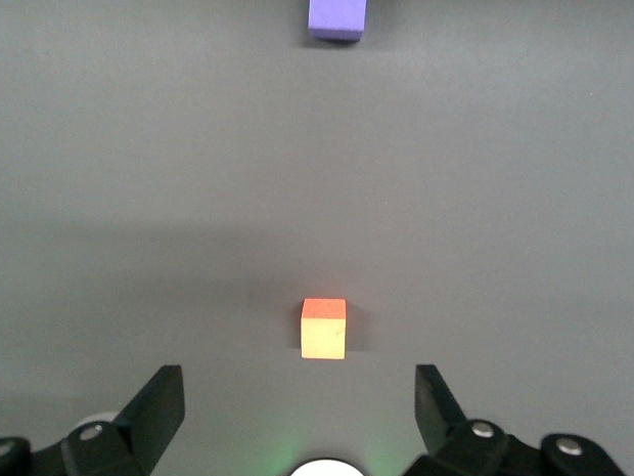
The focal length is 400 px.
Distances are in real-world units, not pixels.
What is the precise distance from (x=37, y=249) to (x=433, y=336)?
0.609m

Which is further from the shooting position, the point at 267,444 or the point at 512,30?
the point at 267,444

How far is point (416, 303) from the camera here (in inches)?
22.87

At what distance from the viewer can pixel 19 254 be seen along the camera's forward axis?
1.946ft

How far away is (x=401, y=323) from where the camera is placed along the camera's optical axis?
1.940 feet

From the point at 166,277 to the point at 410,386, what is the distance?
41.3cm

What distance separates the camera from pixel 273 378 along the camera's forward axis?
63.1 centimetres

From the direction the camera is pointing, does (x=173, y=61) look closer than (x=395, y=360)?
Yes

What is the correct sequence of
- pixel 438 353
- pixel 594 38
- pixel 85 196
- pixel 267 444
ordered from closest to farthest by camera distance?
pixel 594 38
pixel 85 196
pixel 438 353
pixel 267 444

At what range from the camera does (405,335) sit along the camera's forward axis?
0.597m

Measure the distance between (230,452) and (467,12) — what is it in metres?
0.751

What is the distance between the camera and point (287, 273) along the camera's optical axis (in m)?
0.578

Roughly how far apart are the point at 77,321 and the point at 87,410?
0.170 metres

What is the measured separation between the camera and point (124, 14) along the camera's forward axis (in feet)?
1.612

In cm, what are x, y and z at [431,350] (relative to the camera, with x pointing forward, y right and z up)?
(60.2, 17.4, -17.2)

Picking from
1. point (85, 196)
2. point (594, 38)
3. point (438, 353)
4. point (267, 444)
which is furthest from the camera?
point (267, 444)

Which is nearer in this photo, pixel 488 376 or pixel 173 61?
pixel 173 61

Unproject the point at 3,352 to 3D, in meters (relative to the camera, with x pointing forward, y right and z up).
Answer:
(0.644, -0.515, -0.188)

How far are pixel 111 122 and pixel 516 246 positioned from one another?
58.0 cm

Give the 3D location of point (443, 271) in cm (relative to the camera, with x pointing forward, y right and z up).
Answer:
(56.5, 18.1, -4.8)

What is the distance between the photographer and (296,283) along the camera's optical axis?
0.582m

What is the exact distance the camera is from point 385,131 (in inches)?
20.27

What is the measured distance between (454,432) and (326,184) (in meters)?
0.449
